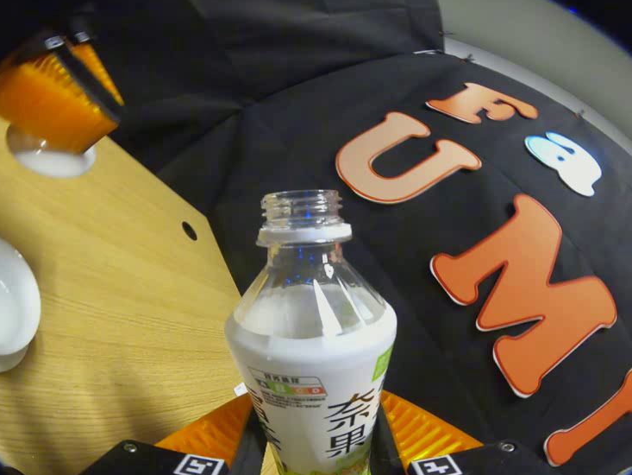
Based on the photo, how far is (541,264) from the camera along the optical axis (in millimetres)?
386

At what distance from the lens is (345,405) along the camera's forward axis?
0.240 ft

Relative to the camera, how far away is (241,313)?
85 mm

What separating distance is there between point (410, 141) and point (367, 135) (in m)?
0.12

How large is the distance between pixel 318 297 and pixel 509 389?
0.48 metres

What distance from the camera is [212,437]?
7.7 cm

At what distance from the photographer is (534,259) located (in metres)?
0.40

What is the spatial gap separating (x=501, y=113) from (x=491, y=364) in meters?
0.78

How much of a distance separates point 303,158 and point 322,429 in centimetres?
71.2

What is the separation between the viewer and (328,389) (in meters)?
0.07

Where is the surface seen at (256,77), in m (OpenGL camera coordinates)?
(-0.188, 0.596, -0.743)

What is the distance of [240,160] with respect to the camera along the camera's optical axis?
0.78 metres

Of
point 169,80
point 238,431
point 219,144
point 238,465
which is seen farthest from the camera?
point 219,144

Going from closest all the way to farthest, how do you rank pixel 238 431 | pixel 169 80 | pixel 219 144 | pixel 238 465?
pixel 238 465, pixel 238 431, pixel 169 80, pixel 219 144

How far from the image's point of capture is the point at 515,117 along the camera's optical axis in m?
0.60

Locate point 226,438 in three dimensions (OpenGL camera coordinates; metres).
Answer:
(-0.036, -0.088, -0.078)

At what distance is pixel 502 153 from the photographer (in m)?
0.54

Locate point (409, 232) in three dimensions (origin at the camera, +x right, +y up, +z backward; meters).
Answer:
(0.180, 0.014, -0.516)

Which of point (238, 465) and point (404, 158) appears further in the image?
point (404, 158)

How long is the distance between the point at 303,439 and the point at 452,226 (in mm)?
505

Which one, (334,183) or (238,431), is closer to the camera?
(238,431)

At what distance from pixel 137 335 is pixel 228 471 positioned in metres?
0.31

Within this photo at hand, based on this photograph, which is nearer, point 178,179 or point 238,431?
point 238,431
